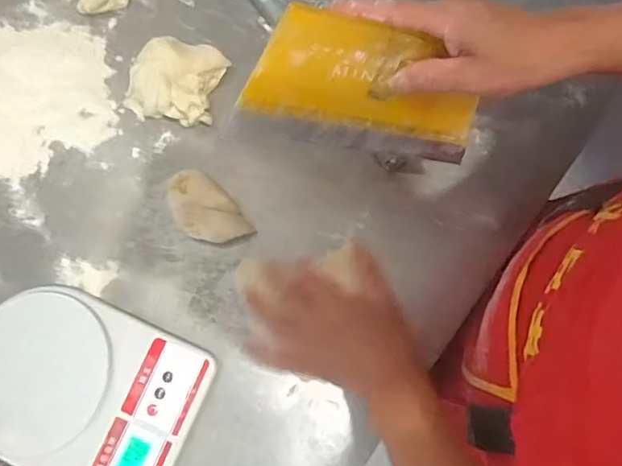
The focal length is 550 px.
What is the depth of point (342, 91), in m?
0.419
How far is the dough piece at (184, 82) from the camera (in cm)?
57.8
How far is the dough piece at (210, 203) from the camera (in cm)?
54.1
